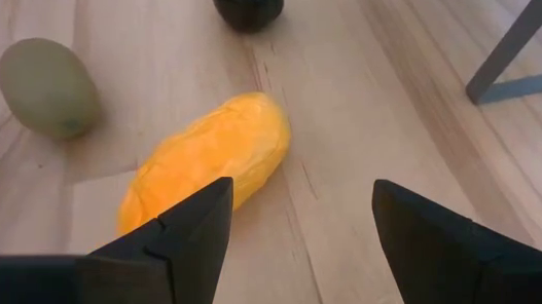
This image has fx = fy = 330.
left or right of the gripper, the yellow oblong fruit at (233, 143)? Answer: left
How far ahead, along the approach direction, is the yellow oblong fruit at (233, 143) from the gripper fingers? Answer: 6.9cm
